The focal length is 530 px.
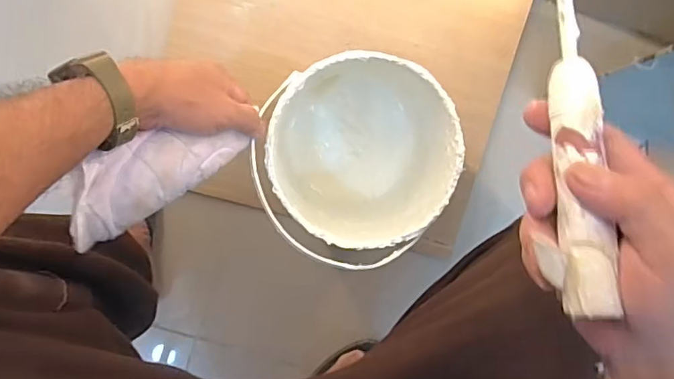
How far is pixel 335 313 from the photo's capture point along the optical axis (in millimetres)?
684

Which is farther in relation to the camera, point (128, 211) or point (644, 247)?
point (128, 211)

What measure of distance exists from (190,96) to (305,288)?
0.35 meters

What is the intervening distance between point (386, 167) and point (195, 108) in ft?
1.09

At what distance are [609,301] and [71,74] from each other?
0.32 m

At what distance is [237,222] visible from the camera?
0.67m

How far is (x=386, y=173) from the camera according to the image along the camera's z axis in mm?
662

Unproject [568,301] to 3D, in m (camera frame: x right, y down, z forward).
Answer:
(0.107, 0.052, 0.249)

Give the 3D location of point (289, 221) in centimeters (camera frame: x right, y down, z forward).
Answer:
(-4.3, 2.8, 47.6)

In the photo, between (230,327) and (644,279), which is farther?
(230,327)

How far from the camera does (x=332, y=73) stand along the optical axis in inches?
24.74

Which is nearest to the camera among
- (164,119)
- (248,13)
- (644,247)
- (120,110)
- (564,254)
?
(644,247)

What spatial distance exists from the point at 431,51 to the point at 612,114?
0.41m

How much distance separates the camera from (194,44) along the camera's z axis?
2.090 feet

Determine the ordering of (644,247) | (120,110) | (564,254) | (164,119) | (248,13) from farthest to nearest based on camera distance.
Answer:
(248,13), (164,119), (120,110), (564,254), (644,247)

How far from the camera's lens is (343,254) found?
0.47 metres

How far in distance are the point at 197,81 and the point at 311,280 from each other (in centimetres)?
34.7

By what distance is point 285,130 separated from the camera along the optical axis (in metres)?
0.64

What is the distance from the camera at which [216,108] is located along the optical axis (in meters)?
0.38

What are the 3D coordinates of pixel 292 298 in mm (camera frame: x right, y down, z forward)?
(-55, 135, 668)

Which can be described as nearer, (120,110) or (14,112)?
(14,112)

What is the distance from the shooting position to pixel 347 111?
0.64 metres

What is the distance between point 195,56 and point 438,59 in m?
0.30
